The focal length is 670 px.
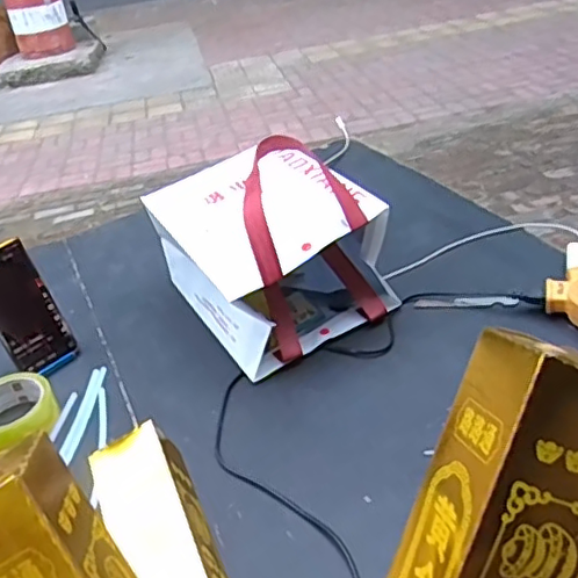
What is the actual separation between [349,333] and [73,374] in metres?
0.328

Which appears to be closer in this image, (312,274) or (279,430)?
(279,430)

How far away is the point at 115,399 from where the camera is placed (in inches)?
29.43

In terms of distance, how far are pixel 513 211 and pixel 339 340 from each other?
4.946 feet

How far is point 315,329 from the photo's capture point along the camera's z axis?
783 mm

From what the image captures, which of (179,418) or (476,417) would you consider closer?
(476,417)

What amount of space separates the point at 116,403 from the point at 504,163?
7.008 feet

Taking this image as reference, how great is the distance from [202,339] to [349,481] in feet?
0.904

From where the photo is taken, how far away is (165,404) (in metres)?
0.733

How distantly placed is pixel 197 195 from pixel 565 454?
658mm

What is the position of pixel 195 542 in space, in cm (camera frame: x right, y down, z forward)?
(-4.8, 13.0, 35.0)

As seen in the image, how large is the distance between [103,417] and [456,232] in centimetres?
49.9

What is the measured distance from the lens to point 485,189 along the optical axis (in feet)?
7.586

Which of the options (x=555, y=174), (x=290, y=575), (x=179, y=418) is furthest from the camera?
(x=555, y=174)

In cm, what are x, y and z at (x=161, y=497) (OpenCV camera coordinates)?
(-6.9, 11.3, 36.9)

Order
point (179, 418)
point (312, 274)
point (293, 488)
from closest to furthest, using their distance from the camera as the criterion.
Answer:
point (293, 488) → point (179, 418) → point (312, 274)

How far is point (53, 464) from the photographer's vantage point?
8.81 inches

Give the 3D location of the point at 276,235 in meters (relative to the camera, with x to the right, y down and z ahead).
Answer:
(-0.013, -0.060, 0.736)

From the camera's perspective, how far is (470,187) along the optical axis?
2.381 metres

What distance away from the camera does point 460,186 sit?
2.465 m

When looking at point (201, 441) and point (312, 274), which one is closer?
point (201, 441)

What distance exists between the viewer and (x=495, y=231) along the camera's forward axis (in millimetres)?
865

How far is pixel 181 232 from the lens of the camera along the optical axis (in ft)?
2.521
